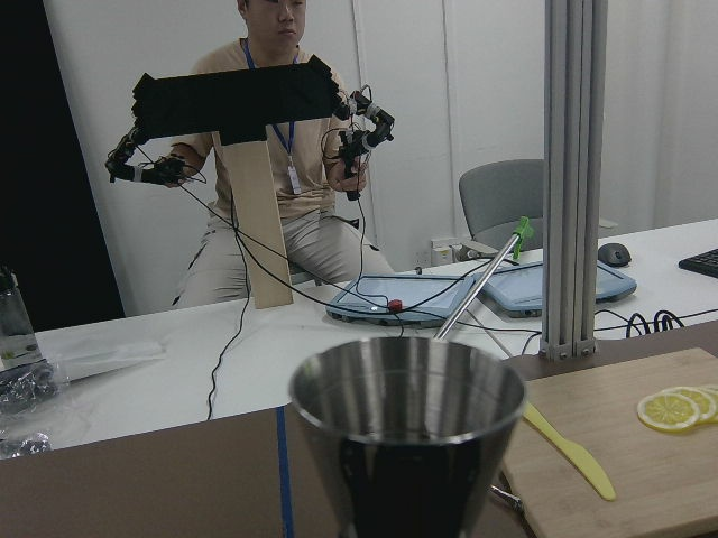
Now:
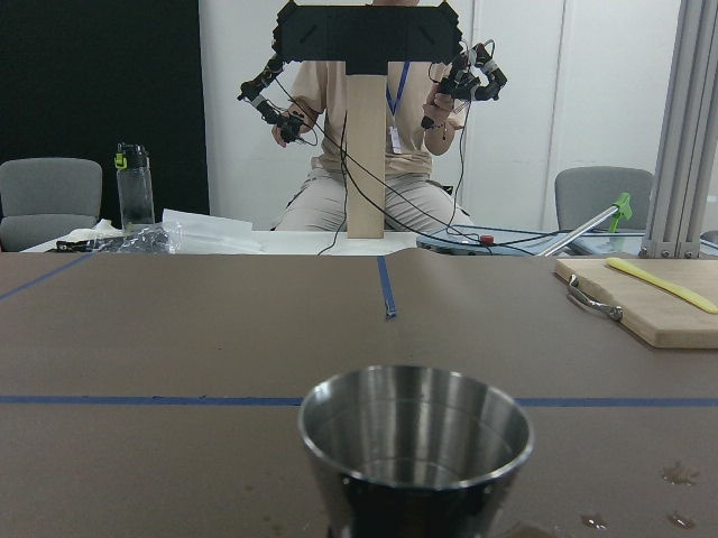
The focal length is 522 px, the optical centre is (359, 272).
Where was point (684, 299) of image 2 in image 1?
[582, 473]
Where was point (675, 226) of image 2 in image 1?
[569, 324]
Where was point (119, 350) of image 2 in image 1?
out of view
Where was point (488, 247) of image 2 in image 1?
[397, 314]
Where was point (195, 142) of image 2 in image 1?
[79, 191]
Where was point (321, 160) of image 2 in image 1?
[217, 207]
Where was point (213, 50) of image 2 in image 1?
[81, 88]
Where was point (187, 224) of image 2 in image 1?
[72, 345]
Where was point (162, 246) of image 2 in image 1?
[45, 386]
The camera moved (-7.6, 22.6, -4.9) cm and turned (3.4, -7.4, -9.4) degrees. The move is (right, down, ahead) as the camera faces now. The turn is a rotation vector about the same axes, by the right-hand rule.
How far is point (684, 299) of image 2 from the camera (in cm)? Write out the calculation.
Same point in image 1: (582, 473)
Lens distortion: small
With the camera's turn undone = (582, 473) rotated by (-3.4, 7.4, 9.4) degrees = (631, 567)
Disparity in y = 567 − 299 = 268 px
Pixels from centre = 567 − 272 = 295 px
Depth = (focal length × move down − pixels from centre × move ahead) ÷ disparity = (522 × 22.6 − 295 × (-4.9)) ÷ 268 = (11797.2 − (-1445.5)) ÷ 268 = 13242.7 ÷ 268 = 49.4 cm
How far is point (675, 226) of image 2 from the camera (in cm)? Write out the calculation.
Same point in image 1: (569, 324)
Lens distortion: small
With the camera's turn undone = (569, 324) rotated by (-3.4, 7.4, 9.4) degrees = (639, 402)
Disparity in y = 402 − 226 = 176 px
Pixels from centre = 402 − 272 = 130 px
Depth = (focal length × move down − pixels from centre × move ahead) ÷ disparity = (522 × 22.6 − 130 × (-4.9)) ÷ 176 = (11797.2 − (-637)) ÷ 176 = 12434.2 ÷ 176 = 70.6 cm
